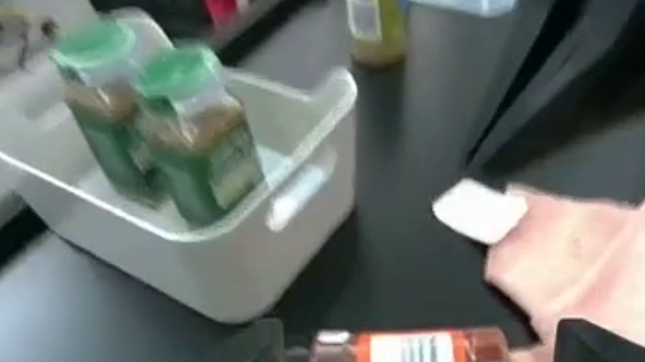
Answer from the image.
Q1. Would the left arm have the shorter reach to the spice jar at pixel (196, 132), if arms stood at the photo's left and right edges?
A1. yes

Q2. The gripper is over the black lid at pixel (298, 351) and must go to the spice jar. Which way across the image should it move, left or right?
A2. left

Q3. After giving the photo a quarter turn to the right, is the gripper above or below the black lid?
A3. below

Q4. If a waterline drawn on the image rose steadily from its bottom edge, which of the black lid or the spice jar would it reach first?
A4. the black lid

